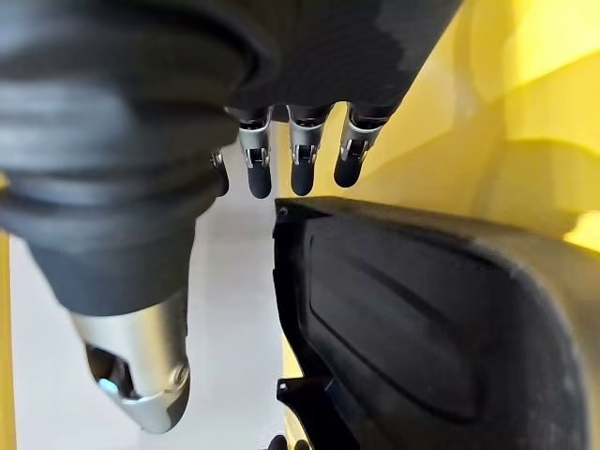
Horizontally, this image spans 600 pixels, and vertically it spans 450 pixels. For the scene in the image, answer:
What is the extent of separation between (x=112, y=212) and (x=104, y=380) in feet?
0.172

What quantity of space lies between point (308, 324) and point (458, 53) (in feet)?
0.978

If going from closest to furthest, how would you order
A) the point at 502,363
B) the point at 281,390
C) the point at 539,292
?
the point at 539,292
the point at 502,363
the point at 281,390

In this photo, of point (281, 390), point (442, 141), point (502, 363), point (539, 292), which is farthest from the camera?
point (281, 390)

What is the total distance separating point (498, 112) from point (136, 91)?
0.152 metres

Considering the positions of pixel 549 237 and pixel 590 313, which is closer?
pixel 590 313

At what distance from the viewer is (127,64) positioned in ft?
0.123

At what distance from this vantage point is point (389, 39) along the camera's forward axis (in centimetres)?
6.6

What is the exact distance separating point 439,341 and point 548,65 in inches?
5.59

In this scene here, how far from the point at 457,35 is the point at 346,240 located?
6.36 inches

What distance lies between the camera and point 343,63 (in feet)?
0.231

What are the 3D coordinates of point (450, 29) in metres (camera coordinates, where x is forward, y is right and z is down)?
(0.153, 0.086, -0.109)

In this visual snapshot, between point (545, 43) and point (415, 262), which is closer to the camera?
point (545, 43)

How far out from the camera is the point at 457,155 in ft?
0.513

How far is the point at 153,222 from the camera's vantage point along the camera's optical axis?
52mm

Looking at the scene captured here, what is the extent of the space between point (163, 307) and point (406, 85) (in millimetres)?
88

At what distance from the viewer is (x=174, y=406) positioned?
0.287 feet

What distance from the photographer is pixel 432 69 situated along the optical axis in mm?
167

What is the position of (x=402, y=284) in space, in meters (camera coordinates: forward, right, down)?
(0.206, 0.082, 0.031)

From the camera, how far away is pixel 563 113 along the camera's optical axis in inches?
4.18

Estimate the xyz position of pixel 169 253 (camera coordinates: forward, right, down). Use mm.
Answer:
(62, -24, 3)

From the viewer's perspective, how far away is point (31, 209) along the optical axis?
46 millimetres
